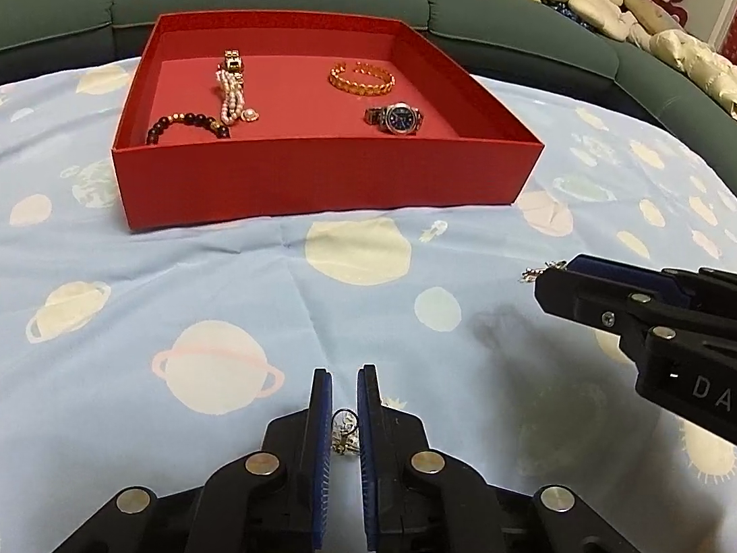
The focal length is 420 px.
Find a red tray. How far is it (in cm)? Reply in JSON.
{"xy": [317, 177], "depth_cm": 20.1}
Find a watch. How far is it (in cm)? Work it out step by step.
Position in the image: (396, 119)
Opposite edges: (363, 119), (423, 119)
Apparent size = 423 - 363 = 60 px
Physical size ~ 4.4 cm
Distance = focal length * physical size / apparent size = 420 * 4.4 / 60 = 30.8 cm
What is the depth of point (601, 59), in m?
0.960
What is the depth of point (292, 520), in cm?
6.8
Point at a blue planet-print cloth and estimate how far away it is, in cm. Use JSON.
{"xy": [75, 298], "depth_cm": 16.3}
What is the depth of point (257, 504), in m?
0.071
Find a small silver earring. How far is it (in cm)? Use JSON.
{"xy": [345, 433], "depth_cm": 14.9}
